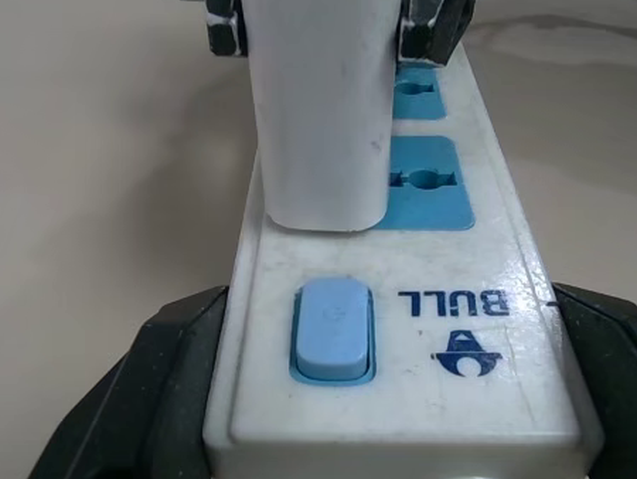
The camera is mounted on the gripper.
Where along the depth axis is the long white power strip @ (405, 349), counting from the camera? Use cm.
Depth: 8.8 cm.
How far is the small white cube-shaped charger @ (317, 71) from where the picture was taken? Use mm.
80 mm from the camera.
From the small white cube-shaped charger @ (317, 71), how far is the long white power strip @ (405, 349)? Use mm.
44 mm or so.
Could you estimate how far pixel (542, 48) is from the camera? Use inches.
That's 9.4 in.
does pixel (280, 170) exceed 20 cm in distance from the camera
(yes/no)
No.
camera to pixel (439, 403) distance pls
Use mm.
It's roughly 81 mm from the lens.
